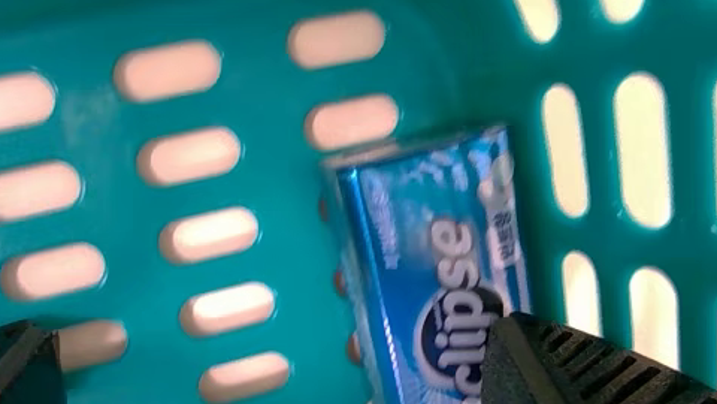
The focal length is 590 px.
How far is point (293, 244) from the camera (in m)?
0.140
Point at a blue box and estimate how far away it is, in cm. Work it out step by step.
Position in the image: (432, 286)
Endpoints: (356, 322), (529, 295)
Apparent span = √((529 - 356)² + (322 - 295)²) = 175 px
Real span ≈ 3.9 cm
Distance = focal length · real span / apparent span = 590 · 3.9 / 175 = 13.1 cm
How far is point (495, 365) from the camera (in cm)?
11.2
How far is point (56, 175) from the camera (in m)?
0.126
